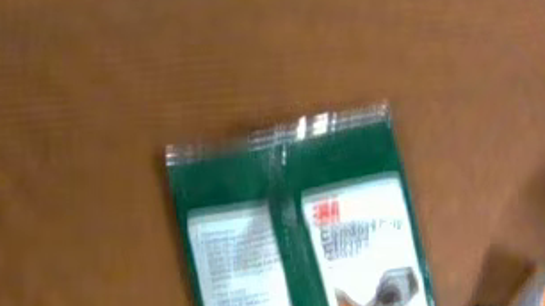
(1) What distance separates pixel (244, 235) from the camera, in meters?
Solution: approximately 0.350 m
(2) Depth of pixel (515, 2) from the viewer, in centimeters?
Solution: approximately 41.1 cm
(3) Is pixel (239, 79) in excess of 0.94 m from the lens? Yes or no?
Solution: no
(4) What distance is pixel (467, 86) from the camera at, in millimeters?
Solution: approximately 395 mm
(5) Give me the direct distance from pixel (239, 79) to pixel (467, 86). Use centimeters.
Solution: approximately 14.6 cm
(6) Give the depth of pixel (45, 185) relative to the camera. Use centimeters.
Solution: approximately 36.2 cm
